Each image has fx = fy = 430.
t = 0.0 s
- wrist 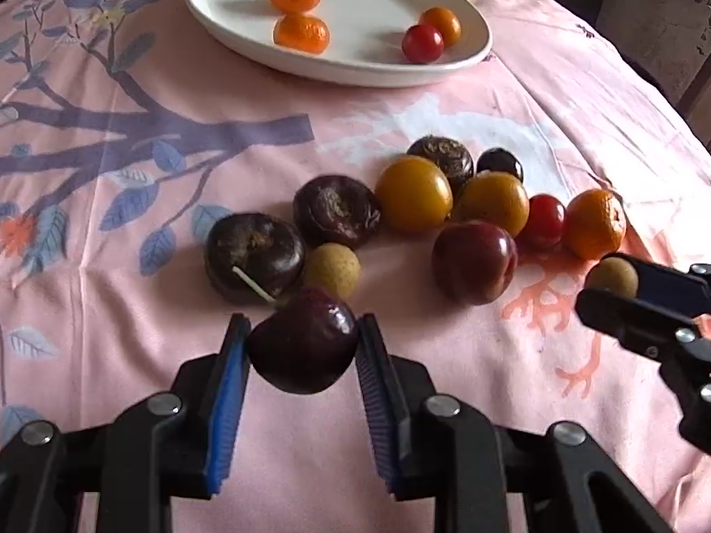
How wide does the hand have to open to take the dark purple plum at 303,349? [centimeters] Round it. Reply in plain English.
The dark purple plum at 303,349 is roughly 3cm across.
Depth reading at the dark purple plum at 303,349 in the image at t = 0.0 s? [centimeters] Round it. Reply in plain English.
In camera coordinates, the dark purple plum at 303,349 in the image at t = 0.0 s has a depth of 11cm.
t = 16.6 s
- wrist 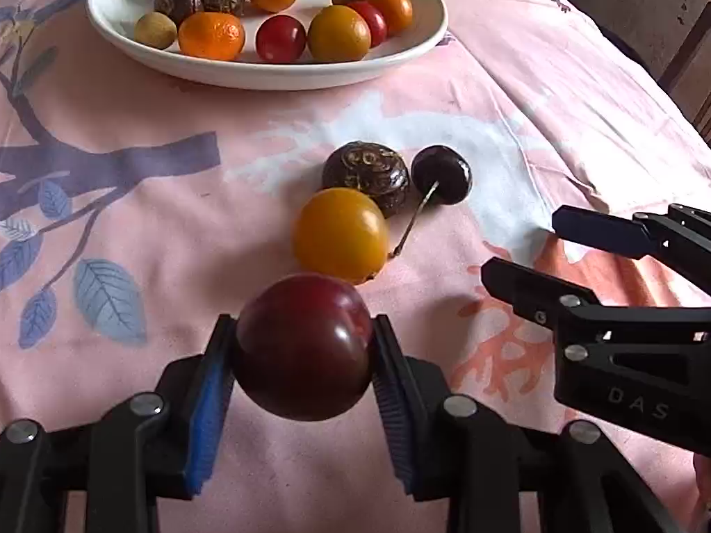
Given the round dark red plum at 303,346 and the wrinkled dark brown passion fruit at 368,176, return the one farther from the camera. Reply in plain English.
Between the round dark red plum at 303,346 and the wrinkled dark brown passion fruit at 368,176, the more distant from the lens is the wrinkled dark brown passion fruit.
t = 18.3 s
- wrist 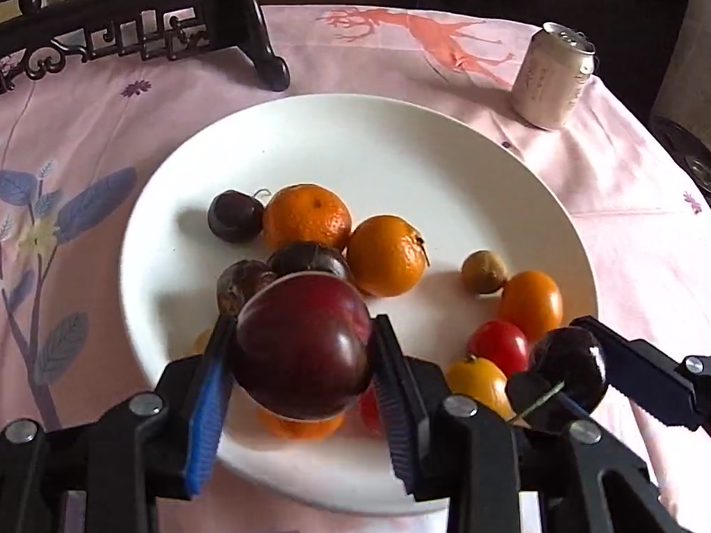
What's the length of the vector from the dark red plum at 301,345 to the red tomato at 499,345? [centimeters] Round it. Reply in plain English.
The distance separating the dark red plum at 301,345 and the red tomato at 499,345 is roughly 12cm.
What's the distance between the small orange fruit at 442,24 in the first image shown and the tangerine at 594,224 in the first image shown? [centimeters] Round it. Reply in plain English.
distance from the small orange fruit at 442,24 in the first image shown to the tangerine at 594,224 in the first image shown is roughly 20cm
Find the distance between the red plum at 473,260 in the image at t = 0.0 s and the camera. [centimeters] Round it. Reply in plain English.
The red plum at 473,260 in the image at t = 0.0 s has a depth from the camera of 17cm.
